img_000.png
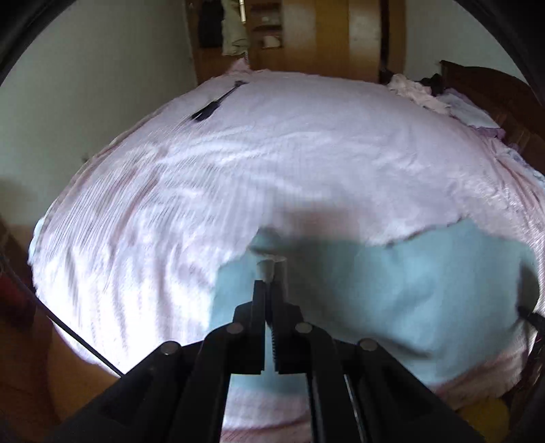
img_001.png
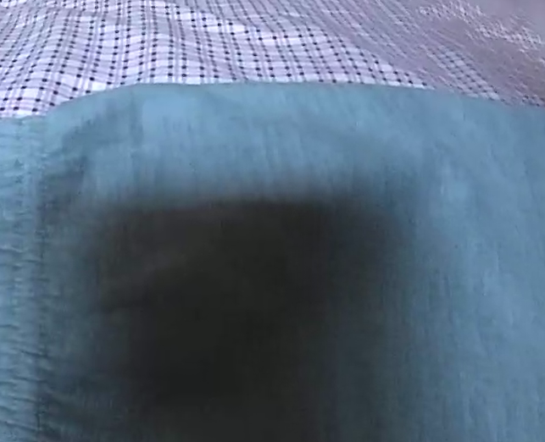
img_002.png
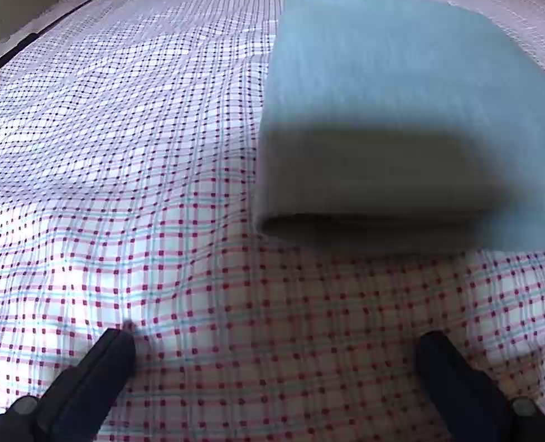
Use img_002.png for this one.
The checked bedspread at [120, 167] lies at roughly 15.7 centimeters from the camera.
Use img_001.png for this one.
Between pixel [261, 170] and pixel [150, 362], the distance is 6.5 centimeters.
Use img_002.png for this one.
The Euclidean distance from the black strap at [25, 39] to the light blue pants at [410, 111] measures 64.5 centimeters.
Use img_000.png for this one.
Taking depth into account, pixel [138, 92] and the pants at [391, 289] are 235.2 centimeters apart.
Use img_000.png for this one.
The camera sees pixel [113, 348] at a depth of 17.0 centimeters.
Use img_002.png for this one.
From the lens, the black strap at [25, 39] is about 41.8 centimeters away.
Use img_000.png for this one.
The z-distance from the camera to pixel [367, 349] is 6.2 centimeters.
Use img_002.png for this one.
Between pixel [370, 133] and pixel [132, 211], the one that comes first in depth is pixel [370, 133].
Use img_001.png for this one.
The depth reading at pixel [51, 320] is 12.1 centimeters.
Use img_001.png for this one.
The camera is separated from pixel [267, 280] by 13.8 centimeters.
